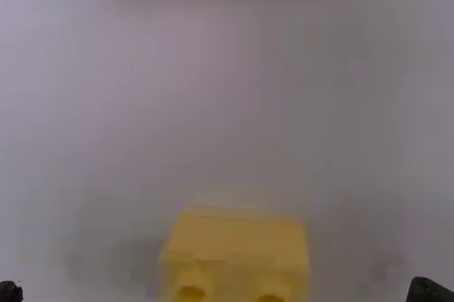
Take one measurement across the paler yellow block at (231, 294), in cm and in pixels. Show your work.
Real size ≈ 3.1 cm
Edge pixels: (160, 290), (304, 299)
Size in pixels = √((304 - 160)² + (299 - 290)²) = 144 px
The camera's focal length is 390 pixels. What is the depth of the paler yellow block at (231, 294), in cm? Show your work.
Depth = focal length × real size / size in pixels = 390 × 3.1 / 144 = 8.4 cm
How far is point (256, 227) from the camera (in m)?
0.094
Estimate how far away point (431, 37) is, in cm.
7.8
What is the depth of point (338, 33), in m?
0.081
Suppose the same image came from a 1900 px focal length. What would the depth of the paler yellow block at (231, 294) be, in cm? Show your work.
Depth = focal length × real size / size in pixels = 1900 × 3.1 / 144 = 40.9 cm
